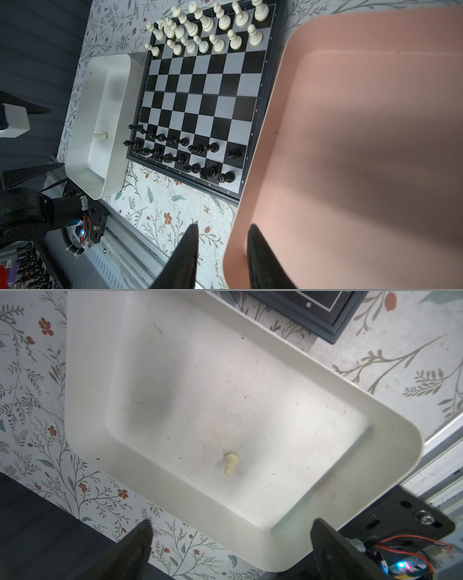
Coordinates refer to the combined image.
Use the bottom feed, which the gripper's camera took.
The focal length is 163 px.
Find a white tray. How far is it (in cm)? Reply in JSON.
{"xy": [325, 396], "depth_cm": 14.2}
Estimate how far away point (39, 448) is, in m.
0.249
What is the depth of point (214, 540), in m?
0.177
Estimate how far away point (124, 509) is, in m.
0.260
